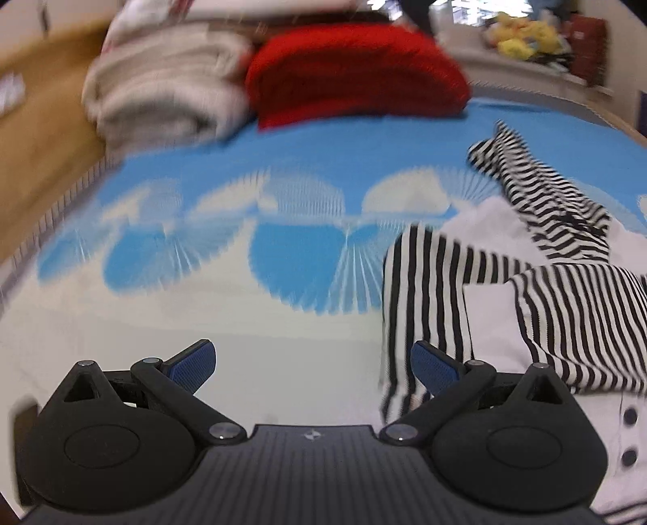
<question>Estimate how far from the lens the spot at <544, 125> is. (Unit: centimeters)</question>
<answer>Approx. 62.6 cm</answer>
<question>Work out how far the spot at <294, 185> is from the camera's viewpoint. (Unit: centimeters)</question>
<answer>Approx. 52.4 cm</answer>
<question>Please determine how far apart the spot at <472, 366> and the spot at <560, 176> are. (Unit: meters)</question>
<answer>Approx. 0.566 m</answer>
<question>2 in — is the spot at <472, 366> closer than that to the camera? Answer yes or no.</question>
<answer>No</answer>
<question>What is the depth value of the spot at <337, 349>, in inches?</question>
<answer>Approx. 11.2 in</answer>
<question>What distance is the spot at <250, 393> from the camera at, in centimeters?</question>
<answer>Approx. 26.4 cm</answer>
